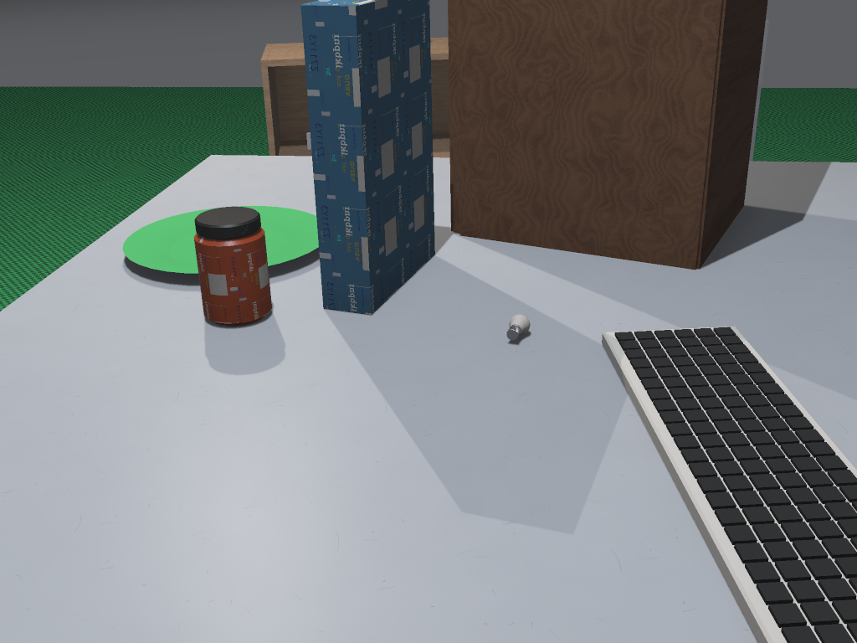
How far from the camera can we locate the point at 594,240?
3.728 ft

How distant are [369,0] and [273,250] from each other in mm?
369

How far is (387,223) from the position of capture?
100.2 cm

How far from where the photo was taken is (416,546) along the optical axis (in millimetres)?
642

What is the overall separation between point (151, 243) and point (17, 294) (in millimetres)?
1713

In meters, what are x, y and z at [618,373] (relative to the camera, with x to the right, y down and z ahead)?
(0.171, 0.047, 0.856)

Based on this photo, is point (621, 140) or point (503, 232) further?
point (503, 232)

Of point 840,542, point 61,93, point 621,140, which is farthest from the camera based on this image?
point 61,93

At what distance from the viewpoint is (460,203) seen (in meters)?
1.202

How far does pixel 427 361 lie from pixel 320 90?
0.916 ft

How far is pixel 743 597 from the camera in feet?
1.875

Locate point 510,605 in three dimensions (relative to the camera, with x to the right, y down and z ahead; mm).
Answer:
(50, 175, 587)

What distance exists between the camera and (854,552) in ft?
1.964

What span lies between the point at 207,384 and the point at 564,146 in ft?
1.662

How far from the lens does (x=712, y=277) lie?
107.0cm

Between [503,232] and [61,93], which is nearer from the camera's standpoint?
[503,232]

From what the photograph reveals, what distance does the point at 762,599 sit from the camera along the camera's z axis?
56.6 centimetres
